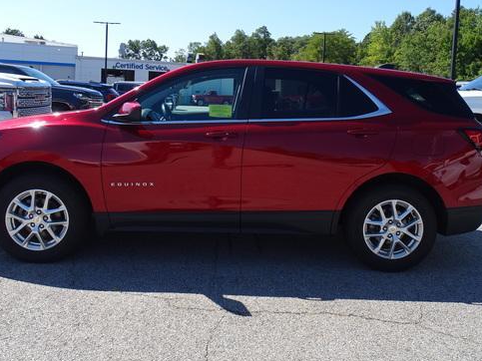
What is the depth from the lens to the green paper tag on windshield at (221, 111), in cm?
412.1
